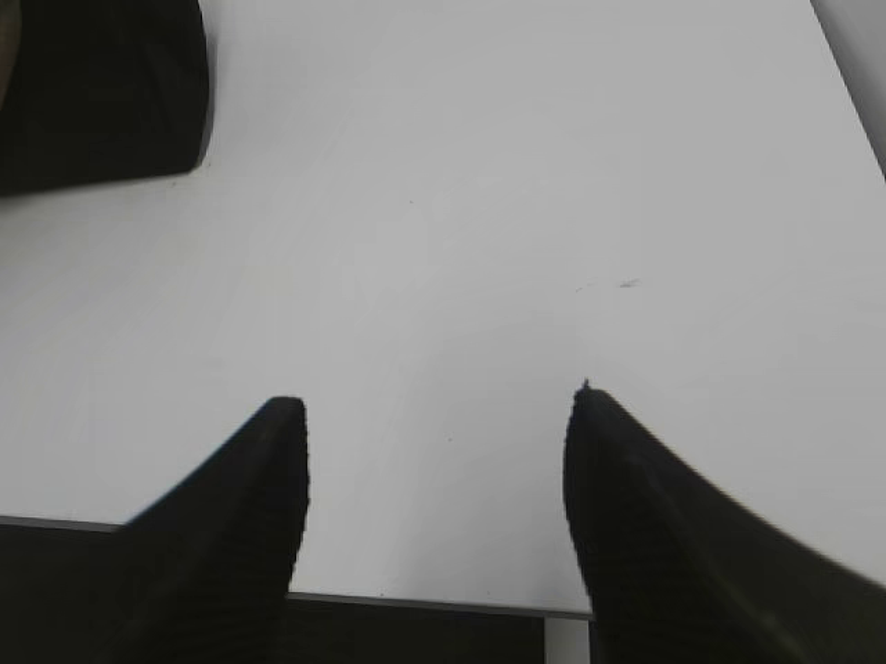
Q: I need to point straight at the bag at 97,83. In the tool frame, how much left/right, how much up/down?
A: 182mm to the left, 29mm up
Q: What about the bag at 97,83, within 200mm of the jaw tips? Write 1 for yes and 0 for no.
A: 0
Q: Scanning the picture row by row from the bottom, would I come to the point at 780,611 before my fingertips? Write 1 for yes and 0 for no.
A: 1
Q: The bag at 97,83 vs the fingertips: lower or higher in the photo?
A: higher
